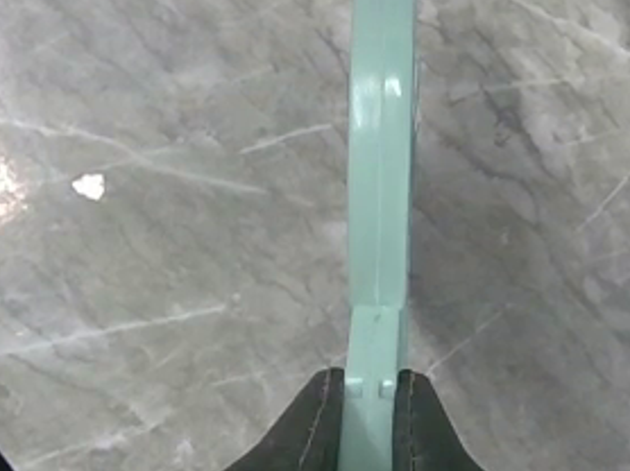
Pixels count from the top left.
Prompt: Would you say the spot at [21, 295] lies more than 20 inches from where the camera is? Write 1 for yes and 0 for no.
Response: 0

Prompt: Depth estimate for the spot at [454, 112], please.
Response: ~11.9 inches

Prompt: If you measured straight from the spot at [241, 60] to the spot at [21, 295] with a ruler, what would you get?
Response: ~4.1 inches

